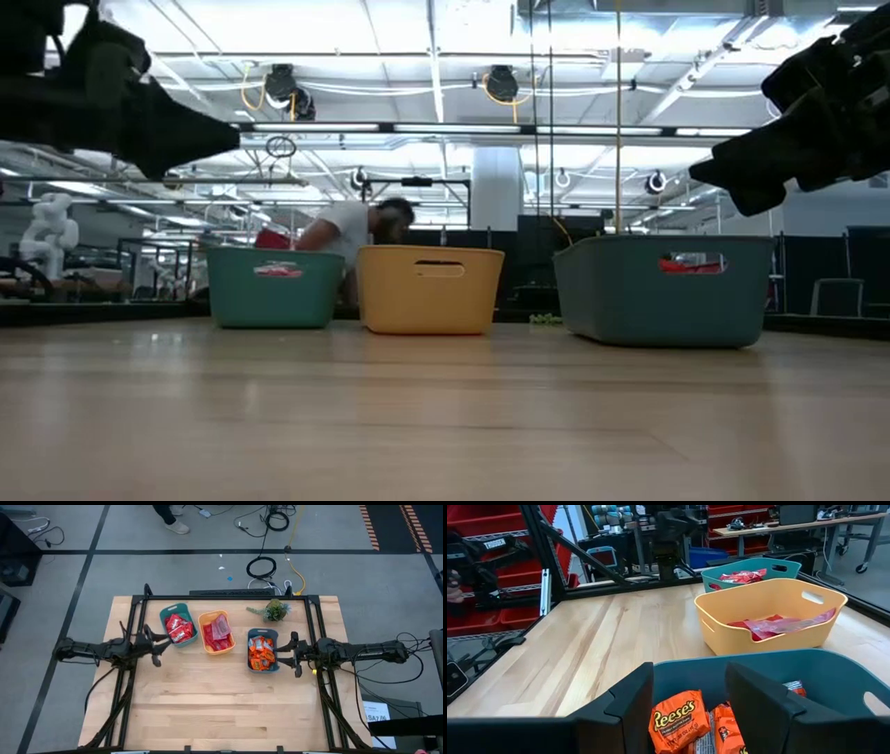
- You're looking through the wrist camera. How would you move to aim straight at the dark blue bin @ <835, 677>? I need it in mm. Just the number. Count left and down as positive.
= (-148, +62)
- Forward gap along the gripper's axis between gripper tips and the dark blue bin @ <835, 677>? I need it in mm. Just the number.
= 90
